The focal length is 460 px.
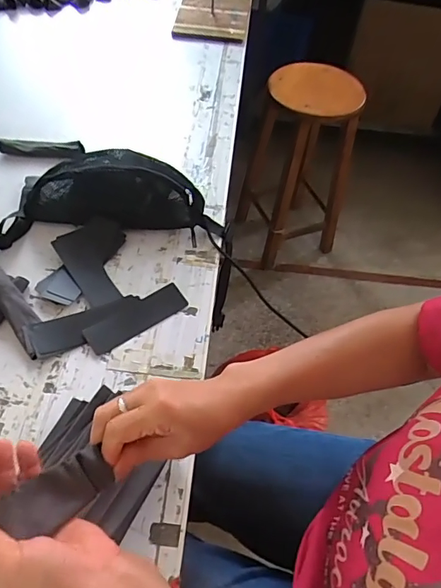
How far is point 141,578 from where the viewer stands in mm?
329

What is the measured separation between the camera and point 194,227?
760 millimetres

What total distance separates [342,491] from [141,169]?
1.756 feet

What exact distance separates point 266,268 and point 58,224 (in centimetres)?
109.4

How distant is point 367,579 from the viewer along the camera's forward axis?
31.3 centimetres

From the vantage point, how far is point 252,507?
0.60m

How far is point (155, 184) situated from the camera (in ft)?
2.40

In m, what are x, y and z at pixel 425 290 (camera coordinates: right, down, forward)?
(0.764, -0.014, 1.718)

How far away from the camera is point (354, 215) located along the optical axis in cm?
173.4

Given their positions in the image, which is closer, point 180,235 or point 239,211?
point 180,235

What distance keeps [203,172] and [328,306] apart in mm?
936

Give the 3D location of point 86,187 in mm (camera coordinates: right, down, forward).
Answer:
(-209, -166, 719)

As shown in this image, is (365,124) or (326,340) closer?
(326,340)

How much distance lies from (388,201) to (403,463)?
1.64 meters

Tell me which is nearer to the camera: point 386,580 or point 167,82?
point 386,580

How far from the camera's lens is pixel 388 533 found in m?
0.31

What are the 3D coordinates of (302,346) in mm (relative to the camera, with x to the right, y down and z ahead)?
(81, 52, 455)

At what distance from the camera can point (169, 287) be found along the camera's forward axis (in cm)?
68.9

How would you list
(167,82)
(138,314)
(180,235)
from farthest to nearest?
(167,82) → (180,235) → (138,314)

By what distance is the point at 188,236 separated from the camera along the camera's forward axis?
0.76 meters

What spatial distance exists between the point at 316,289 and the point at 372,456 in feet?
4.29

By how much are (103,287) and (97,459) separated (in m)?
0.35

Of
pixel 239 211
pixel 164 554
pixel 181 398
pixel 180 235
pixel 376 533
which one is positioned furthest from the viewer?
pixel 239 211
